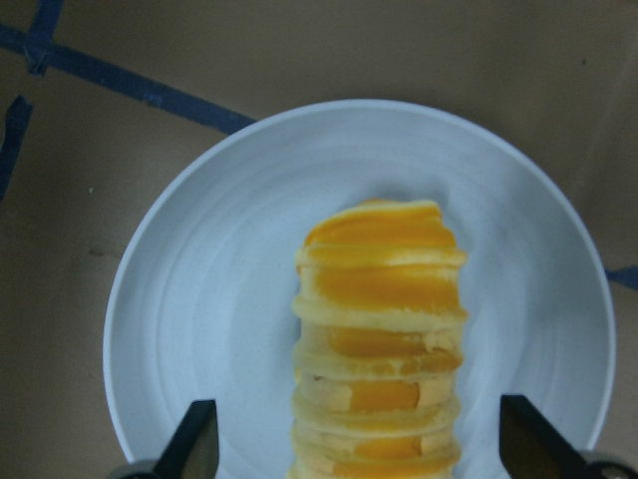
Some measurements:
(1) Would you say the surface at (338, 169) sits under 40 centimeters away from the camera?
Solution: Yes.
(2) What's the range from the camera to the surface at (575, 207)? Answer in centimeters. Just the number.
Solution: 20.3
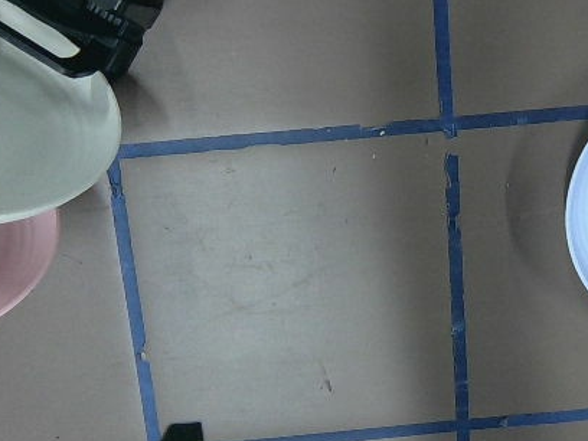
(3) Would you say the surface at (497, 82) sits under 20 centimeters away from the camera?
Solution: No.
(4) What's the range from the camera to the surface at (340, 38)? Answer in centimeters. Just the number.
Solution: 45.6
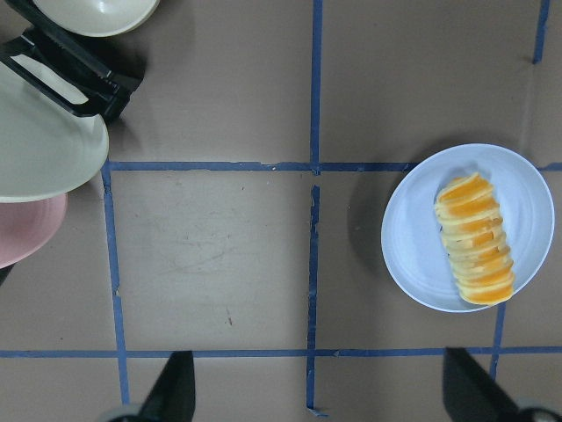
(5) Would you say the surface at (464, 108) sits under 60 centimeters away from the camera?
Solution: Yes.
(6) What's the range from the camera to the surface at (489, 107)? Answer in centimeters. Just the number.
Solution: 46.1
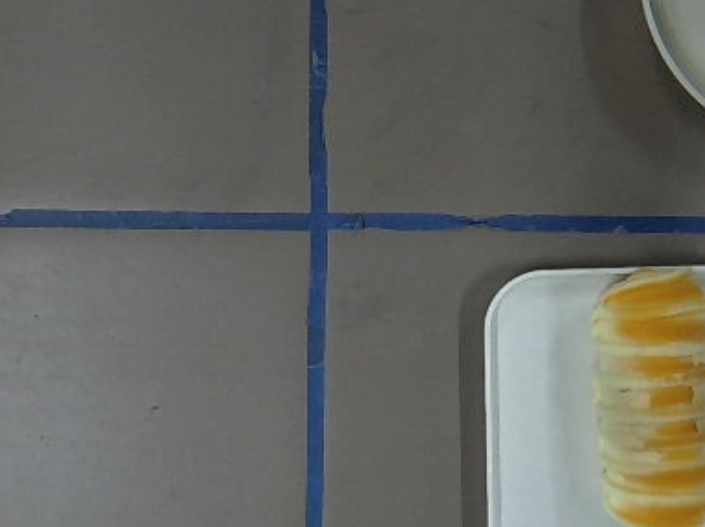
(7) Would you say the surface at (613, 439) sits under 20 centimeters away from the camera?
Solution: No.
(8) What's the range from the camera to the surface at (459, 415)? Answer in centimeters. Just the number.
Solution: 50.7
